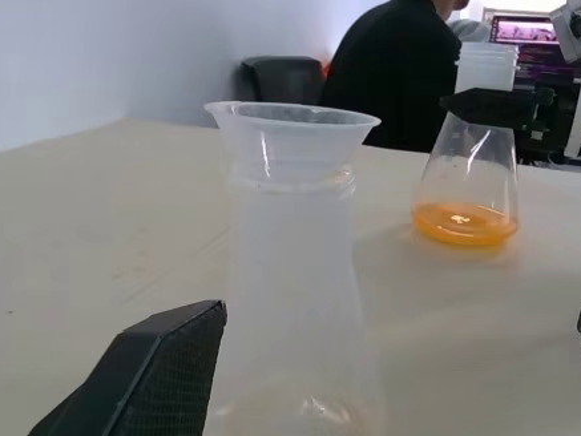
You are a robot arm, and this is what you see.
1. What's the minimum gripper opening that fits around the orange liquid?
0.035 meters.
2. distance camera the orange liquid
0.438 meters.
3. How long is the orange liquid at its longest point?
0.086 meters.
